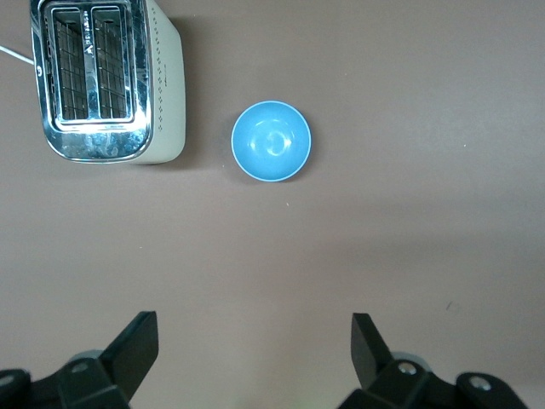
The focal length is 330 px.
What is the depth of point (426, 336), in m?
0.646
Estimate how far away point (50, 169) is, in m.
0.625
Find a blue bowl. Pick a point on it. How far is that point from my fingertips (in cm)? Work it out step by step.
Where the fingertips would meet: at (254, 333), depth ~ 16.4 cm
Blue bowl: at (271, 132), depth ~ 58.7 cm
Ahead = object depth - fingertip depth = 58.7 - 16.4 = 42.3 cm
Right of the fingertips ~ 0.3 cm
Down from the fingertips ~ -19.7 cm
Straight-line distance = sqrt(ahead**2 + right**2 + down**2) = sqrt(42.3**2 + 0.3**2 + (-19.7)**2) = 46.7 cm
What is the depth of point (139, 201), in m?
0.629
